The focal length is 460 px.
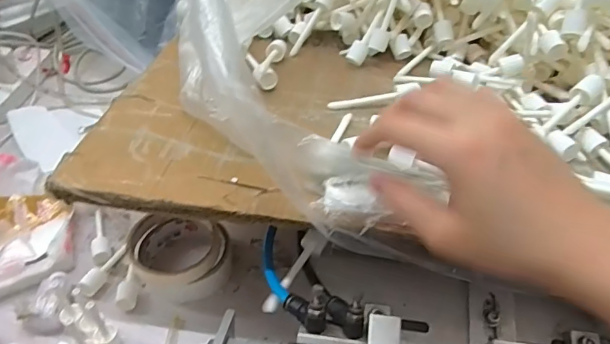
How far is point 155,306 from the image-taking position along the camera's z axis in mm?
427

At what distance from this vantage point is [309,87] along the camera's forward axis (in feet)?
1.48

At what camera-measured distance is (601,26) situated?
0.41 meters

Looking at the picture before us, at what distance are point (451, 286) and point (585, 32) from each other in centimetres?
24.1

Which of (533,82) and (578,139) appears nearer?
(578,139)

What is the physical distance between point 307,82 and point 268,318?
9.05 inches

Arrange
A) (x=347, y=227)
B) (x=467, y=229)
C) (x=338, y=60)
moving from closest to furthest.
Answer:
(x=467, y=229)
(x=347, y=227)
(x=338, y=60)

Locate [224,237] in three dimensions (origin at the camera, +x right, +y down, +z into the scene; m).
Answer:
(-0.080, 0.064, 0.458)

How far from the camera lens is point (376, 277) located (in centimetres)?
39.0

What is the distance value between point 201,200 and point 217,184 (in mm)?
18

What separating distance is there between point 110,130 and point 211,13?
15.7cm

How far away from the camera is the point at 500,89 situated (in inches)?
16.96

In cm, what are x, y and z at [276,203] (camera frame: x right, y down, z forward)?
(-2.0, 2.3, 33.1)

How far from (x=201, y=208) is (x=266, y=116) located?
0.290 feet

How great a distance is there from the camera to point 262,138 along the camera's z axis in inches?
11.69

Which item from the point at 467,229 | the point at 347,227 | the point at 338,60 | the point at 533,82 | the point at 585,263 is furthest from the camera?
the point at 338,60

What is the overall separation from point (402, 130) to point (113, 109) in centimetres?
28.9

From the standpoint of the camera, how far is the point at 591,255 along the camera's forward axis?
0.20 m

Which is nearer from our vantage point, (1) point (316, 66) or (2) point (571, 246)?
(2) point (571, 246)

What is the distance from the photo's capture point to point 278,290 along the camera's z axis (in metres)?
0.35

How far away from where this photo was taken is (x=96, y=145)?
0.38m

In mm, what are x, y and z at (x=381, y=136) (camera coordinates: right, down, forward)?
(41, -19, 248)
